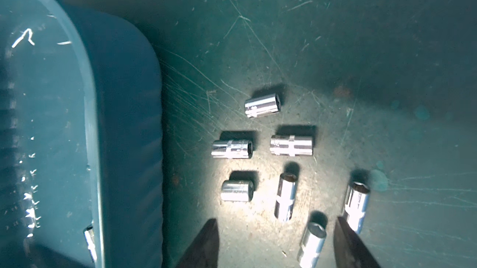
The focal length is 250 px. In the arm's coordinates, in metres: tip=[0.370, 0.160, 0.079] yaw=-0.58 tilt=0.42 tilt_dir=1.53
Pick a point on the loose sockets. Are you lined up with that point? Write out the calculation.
Loose sockets: pixel (291, 145)
Spot straight below the gripper: (293, 176)
Offset right in the picture ~ -0.001 m
Offset up in the picture ~ 0.020 m
Picture right, in the arm's axes = (cos(yaw), sin(yaw)) = (cos(-0.58), sin(-0.58)) = (0.836, -0.548)
Picture up, in the arm's axes = (-sin(yaw), cos(yaw)) = (0.548, 0.836)
Move = offset right * picture right + offset up * picture up = -0.001 * (0.836, -0.548) + 0.020 * (0.548, 0.836) = (0.010, 0.017) m
Goal = tip + move = (0.370, 0.160) + (0.010, 0.017) = (0.380, 0.177) m
Length of the move = sqrt(0.010**2 + 0.017**2) = 0.01972 m
Lined up (within 0.02 m)? 0.01972 < 0.02, so yes
